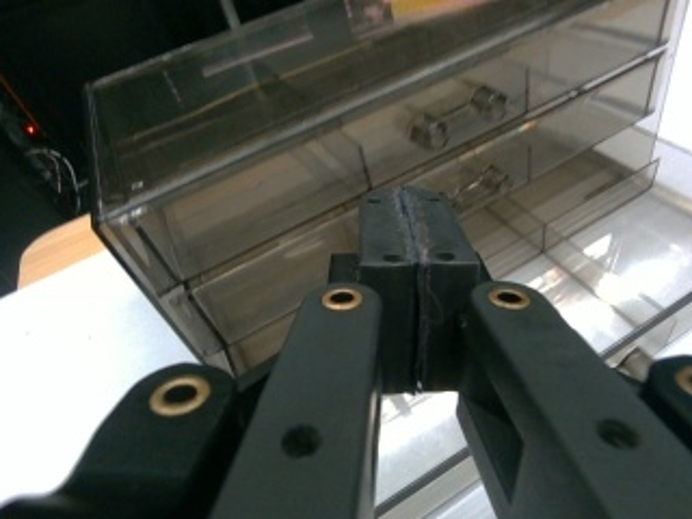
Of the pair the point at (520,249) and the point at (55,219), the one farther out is the point at (55,219).
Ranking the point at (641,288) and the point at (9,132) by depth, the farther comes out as the point at (9,132).
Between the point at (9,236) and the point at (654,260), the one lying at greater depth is the point at (9,236).
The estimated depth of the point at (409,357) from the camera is 9 centimetres.
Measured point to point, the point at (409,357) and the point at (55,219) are 150 centimetres apart.
